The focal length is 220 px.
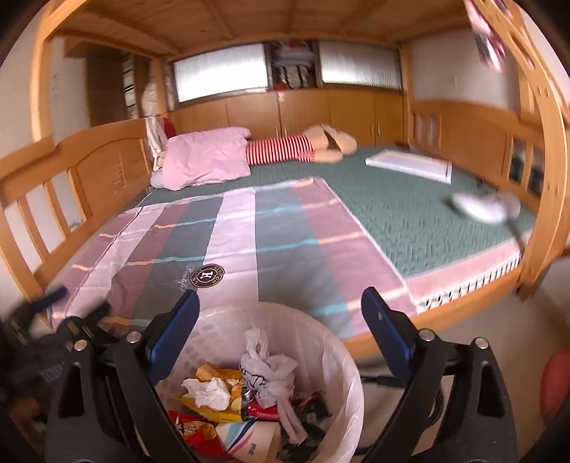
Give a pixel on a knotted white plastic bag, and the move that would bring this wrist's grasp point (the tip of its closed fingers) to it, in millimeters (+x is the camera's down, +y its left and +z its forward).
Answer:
(265,374), offset (153, 23, 116)

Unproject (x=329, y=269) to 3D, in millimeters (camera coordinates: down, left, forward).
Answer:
(82, -99, 454)

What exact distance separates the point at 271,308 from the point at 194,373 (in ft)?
0.607

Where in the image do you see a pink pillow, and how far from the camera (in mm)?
(207,157), 1108 mm

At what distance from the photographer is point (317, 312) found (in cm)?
36.5

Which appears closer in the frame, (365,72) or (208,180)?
(208,180)

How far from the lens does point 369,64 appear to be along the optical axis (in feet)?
4.293

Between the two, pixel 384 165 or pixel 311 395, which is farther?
pixel 384 165

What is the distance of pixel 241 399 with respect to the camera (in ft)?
0.758

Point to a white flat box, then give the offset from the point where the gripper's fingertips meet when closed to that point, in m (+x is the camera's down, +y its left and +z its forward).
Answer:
[410,164], offset (-0.431, -0.753, 0.966)

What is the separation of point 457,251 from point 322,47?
169.8 cm

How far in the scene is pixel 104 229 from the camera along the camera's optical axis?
0.714 metres

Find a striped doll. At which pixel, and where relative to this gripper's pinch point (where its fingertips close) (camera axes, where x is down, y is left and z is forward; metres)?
[303, 146], offset (-0.551, -0.126, 1.133)

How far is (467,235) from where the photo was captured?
482mm

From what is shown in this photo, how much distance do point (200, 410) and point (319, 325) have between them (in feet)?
0.716

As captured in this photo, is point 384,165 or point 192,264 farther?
point 384,165

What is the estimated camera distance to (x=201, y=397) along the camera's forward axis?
221mm

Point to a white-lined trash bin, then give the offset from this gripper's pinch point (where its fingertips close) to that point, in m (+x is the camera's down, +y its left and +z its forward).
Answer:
[342, 360], offset (0.103, -0.064, 0.072)

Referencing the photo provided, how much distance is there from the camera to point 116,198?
0.850 metres

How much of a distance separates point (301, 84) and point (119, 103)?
8.385 ft

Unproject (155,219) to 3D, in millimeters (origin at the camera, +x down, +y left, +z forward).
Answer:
(-48, 510, 776)

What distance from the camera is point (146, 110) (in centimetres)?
134.3
